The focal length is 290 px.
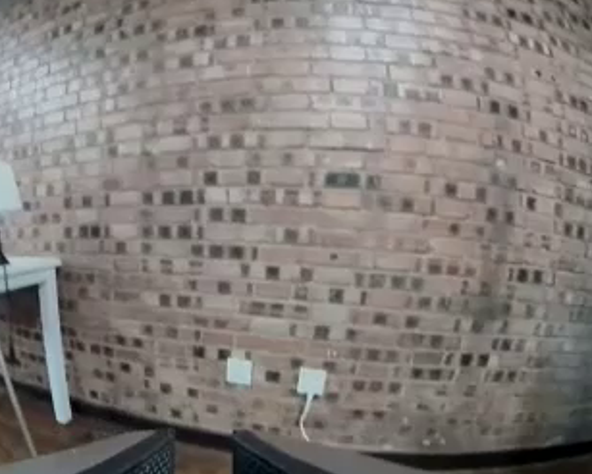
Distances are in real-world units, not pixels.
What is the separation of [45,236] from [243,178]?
2.776 feet

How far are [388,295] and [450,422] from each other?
581mm

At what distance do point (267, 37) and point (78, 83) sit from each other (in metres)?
0.732

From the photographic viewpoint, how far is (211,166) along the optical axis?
91.8 centimetres

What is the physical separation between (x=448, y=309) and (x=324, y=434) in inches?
24.28

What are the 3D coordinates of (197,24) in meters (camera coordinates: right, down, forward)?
(-0.291, -0.771, 0.907)

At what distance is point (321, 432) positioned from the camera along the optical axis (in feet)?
3.130

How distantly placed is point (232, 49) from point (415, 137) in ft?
2.125

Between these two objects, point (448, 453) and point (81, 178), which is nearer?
point (81, 178)

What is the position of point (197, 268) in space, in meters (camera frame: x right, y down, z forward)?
(-0.322, 0.101, 0.923)

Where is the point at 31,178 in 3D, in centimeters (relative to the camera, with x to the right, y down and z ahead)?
(-105.2, -30.0, 88.5)

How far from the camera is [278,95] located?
0.923 meters

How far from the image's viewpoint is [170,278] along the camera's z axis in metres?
0.920

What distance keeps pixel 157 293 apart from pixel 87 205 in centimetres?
43.7

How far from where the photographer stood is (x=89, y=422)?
0.876m

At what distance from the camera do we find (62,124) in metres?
0.888

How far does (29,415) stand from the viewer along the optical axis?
0.780 metres

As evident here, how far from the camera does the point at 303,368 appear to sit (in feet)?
3.099

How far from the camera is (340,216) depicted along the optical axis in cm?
93.7
